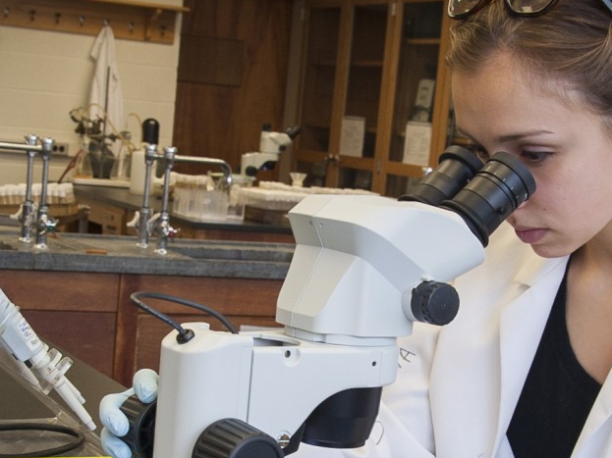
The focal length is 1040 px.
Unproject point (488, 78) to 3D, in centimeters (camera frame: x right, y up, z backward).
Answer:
(22, 18, -123)

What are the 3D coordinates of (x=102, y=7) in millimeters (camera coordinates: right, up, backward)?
(-1250, 1367, -6551)

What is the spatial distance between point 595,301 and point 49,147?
210cm

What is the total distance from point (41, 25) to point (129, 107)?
2.31 ft

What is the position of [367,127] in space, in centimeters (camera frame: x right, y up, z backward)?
(42, 69, -707)

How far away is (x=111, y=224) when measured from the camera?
15.9ft

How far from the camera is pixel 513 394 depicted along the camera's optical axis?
139 centimetres

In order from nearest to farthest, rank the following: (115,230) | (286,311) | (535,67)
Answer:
(286,311) < (535,67) < (115,230)

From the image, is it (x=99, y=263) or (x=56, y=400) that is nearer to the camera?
(x=56, y=400)

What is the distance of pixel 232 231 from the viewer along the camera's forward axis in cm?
428

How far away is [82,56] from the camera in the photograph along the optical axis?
258 inches

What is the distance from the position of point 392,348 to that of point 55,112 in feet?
19.3

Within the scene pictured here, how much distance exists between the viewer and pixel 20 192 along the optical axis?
15.1 feet

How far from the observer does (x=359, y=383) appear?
2.95ft

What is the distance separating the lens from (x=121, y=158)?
5.87 m

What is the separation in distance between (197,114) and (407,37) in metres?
1.89

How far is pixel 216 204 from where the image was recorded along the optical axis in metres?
4.35

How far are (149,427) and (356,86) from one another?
6433mm

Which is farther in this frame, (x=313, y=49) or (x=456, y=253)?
(x=313, y=49)

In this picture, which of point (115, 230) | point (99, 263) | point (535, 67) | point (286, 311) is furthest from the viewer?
point (115, 230)

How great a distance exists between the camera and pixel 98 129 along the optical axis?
19.0 ft

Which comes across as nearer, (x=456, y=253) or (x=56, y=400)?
(x=456, y=253)

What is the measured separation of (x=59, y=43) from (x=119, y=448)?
5836mm
